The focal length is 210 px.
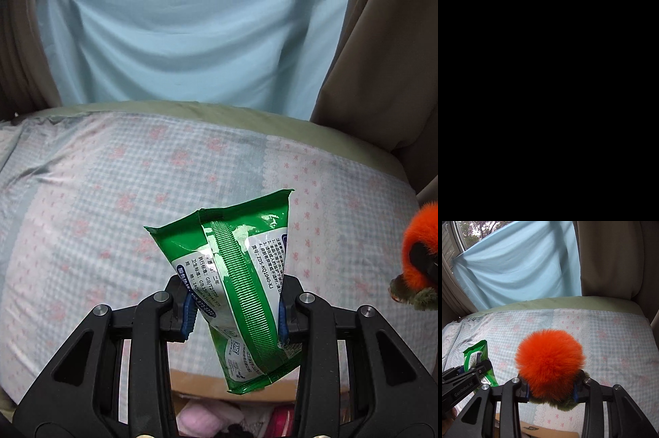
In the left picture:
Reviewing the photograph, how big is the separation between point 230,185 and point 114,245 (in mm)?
270

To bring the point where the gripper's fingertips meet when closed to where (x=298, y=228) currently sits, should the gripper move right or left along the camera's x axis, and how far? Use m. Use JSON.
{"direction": "right", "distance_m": 0.149}

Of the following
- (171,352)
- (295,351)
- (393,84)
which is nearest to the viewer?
(295,351)

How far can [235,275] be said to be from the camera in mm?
87

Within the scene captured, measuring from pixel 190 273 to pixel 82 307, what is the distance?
37.0cm

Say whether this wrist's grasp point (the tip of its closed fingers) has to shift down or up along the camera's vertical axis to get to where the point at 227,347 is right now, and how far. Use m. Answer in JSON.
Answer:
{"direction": "down", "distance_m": 0.039}

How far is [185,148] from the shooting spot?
468mm

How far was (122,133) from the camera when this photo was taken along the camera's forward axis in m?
0.498

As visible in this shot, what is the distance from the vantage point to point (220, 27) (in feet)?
1.572

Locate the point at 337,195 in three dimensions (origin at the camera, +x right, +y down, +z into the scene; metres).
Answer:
(0.279, -0.052, 0.432)

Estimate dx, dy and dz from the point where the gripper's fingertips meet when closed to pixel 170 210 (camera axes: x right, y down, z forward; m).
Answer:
(-0.107, -0.042, 0.275)

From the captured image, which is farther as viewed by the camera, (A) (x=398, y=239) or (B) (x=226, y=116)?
(B) (x=226, y=116)

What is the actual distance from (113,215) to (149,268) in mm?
140

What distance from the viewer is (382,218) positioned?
40.5cm

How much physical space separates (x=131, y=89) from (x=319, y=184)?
34.59 inches

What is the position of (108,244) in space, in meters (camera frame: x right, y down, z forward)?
(-0.221, 0.054, 0.370)

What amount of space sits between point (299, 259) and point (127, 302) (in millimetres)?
328

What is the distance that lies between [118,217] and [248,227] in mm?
375

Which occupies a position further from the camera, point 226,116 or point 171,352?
point 226,116

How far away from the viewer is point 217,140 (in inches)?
19.11

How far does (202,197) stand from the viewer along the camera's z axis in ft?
1.384

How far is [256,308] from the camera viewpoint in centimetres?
8.4

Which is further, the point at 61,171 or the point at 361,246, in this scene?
the point at 61,171

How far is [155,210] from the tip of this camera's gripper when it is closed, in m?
0.308

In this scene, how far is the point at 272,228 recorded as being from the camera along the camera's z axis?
9.6 cm

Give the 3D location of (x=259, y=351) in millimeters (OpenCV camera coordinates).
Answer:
(17, 63, 82)

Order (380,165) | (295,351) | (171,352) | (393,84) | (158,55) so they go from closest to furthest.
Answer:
(295,351), (171,352), (393,84), (380,165), (158,55)
